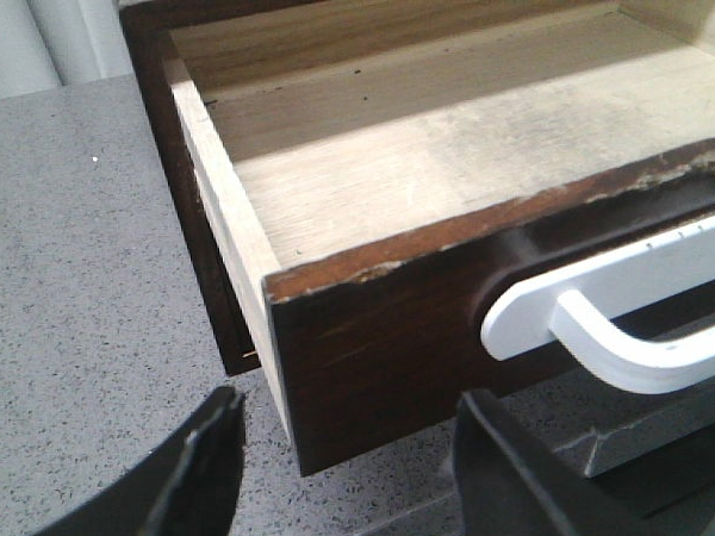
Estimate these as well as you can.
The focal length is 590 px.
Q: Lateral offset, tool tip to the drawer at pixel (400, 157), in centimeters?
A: right: 2.9cm
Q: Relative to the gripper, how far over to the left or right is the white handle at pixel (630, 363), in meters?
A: right: 0.068m
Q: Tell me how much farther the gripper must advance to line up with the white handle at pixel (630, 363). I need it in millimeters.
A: 26mm
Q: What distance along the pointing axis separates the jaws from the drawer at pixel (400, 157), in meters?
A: 0.203m
